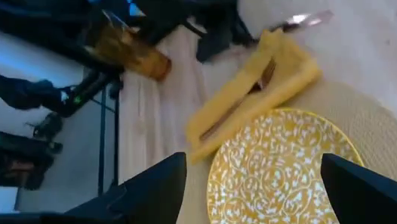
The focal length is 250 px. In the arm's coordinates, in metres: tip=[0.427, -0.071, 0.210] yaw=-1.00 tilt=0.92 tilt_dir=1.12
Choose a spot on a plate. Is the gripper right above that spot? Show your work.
Plate: at (281, 184)
Spot straight below the gripper: (352, 199)
Error right in the picture ~ -0.082 m
Error up in the picture ~ 0.022 m
Picture right, in the arm's axes = (cos(yaw), sin(yaw)) = (cos(-1.00), sin(-1.00)) = (0.540, -0.841)
Picture up, in the arm's axes = (-sin(yaw), cos(yaw)) = (0.841, 0.540)
Move = error right * picture right + error up * picture up = -0.082 * (0.540, -0.841) + 0.022 * (0.841, 0.540) = (-0.026, 0.081) m
Goal = tip + move = (0.427, -0.071) + (-0.026, 0.081) = (0.401, 0.010) m
Distance to move = sqrt((-0.026)**2 + 0.081**2) = 0.085 m
Lined up (within 0.02 m)? 0.085 >= 0.02, so no
